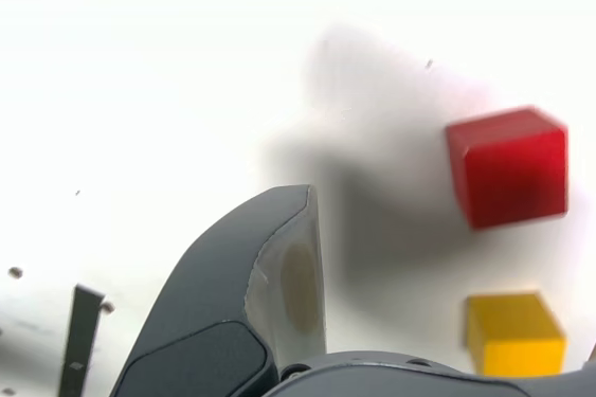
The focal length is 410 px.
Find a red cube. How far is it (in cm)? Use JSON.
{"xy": [507, 166], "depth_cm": 17.3}
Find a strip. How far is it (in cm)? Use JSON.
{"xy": [78, 348], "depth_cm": 30.6}
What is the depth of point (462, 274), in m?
0.24
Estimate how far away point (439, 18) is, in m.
0.18
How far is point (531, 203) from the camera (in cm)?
17.9
